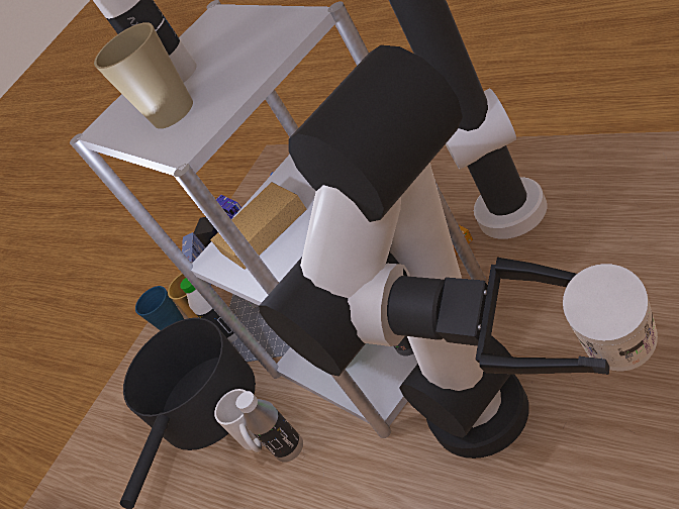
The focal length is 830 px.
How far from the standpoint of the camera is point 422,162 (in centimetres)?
73.8

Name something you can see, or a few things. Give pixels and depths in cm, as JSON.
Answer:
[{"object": "bottle", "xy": [611, 315], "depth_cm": 67.5}, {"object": "pot", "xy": [174, 383], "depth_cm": 152.6}, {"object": "box", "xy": [264, 220], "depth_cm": 119.6}, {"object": "cup", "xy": [146, 75], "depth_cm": 93.3}]

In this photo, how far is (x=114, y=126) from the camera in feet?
3.472

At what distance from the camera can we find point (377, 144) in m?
0.700

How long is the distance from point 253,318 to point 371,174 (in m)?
0.907

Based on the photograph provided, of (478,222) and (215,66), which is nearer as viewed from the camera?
(215,66)

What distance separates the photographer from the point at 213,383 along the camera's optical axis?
1339mm

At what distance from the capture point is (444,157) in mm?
1634

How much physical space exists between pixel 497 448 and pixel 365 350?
300 millimetres

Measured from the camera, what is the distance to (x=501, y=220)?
54.99 inches

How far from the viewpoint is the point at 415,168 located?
0.733m

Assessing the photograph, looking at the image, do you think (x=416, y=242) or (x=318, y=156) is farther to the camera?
(x=416, y=242)

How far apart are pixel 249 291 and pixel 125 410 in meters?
0.542

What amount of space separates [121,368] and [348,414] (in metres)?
0.559

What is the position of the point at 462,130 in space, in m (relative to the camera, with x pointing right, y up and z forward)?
(0.187, 0.189, 1.279)

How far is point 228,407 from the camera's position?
4.447ft

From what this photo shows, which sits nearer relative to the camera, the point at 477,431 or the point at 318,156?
the point at 318,156

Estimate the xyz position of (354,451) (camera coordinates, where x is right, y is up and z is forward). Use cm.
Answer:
(2.2, -29.8, 125.9)
